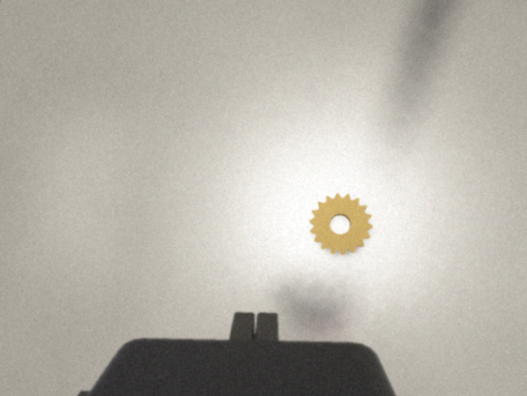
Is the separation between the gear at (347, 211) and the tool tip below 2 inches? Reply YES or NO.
NO
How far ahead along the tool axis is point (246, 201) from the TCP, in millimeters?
121 millimeters
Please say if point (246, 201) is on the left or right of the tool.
left
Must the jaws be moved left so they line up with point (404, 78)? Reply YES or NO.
NO
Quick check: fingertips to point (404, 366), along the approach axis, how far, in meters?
0.062 meters
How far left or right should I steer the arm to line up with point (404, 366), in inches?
3.7 inches right
